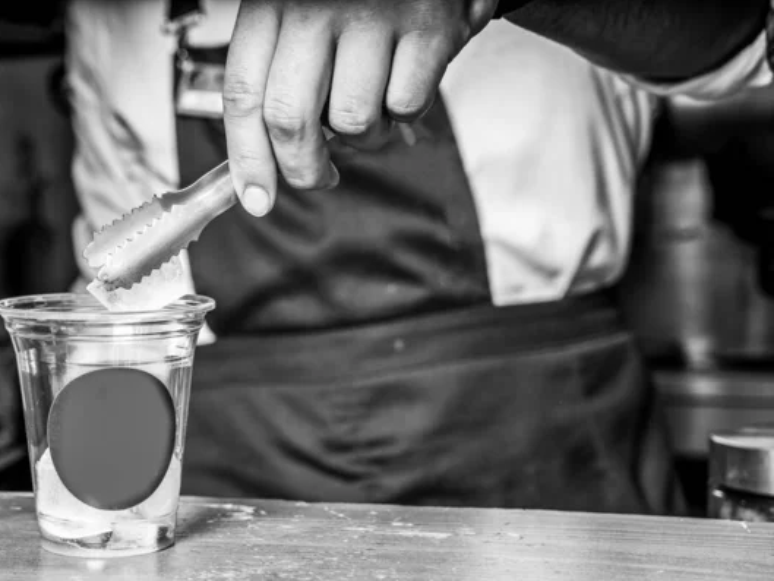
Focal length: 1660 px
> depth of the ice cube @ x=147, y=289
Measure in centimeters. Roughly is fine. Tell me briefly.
I'd say 80 cm.
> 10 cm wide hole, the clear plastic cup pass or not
Yes.
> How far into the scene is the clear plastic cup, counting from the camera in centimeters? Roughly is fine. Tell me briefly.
The clear plastic cup sits about 78 cm away.
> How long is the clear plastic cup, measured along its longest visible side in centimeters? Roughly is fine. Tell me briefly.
close to 12 cm
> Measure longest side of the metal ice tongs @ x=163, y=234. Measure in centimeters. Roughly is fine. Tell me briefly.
Maybe 17 cm.
